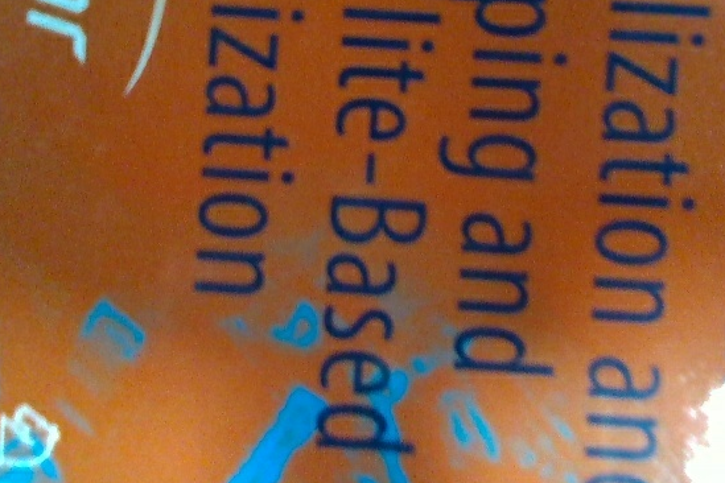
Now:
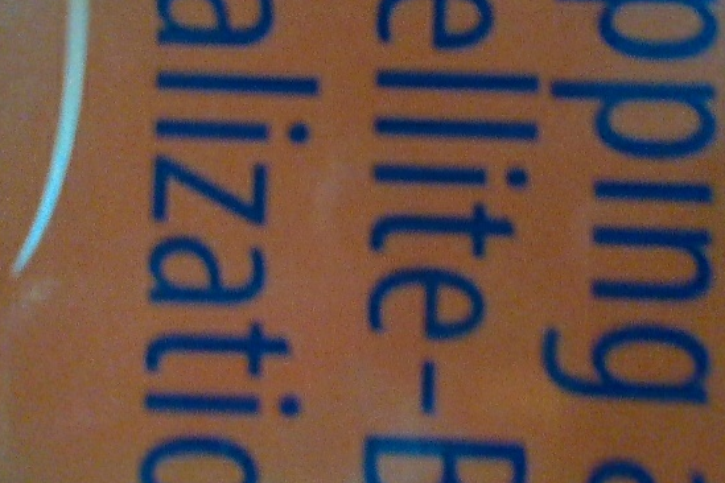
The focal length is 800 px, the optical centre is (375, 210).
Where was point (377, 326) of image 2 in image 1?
[341, 132]
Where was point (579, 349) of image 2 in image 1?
[460, 148]
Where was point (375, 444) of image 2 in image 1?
[338, 200]
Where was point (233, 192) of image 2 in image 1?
[257, 50]
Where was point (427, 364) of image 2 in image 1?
[370, 155]
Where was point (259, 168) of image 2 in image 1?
[273, 36]
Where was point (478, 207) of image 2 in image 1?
[403, 63]
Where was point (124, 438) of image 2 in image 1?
[189, 194]
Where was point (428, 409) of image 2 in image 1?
[370, 181]
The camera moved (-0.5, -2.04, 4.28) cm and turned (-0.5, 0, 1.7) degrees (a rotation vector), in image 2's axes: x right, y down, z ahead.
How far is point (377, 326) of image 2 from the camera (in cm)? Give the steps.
Match in image 1: (341, 132)
Lens distortion: small
With the camera's turn undone = (341, 132) rotated by (0.5, 0, -1.7) degrees = (339, 126)
Shift in y = 126 - 326 = -200 px
Pixels from centre = 126 - 210 = -84 px
Depth = (focal length * move down - pixels from centre * move ahead) / shift = (800 * (-2.04) - (-84) * 4.28) / (-200) = (-1632 - (-359.52)) / (-200) = -1272.48 / (-200) = 6.4 cm
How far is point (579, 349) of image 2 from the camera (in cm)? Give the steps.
Match in image 1: (460, 148)
Lens distortion: small
With the camera's turn undone = (460, 148) rotated by (0.5, 0, -1.7) degrees = (458, 138)
Shift in y = 138 - 349 = -211 px
Pixels from centre = 138 - 210 = -72 px
Depth = (focal length * move down - pixels from centre * move ahead) / shift = (800 * (-2.04) - (-72) * 4.28) / (-211) = (-1632 - (-308.16)) / (-211) = -1323.84 / (-211) = 6.3 cm
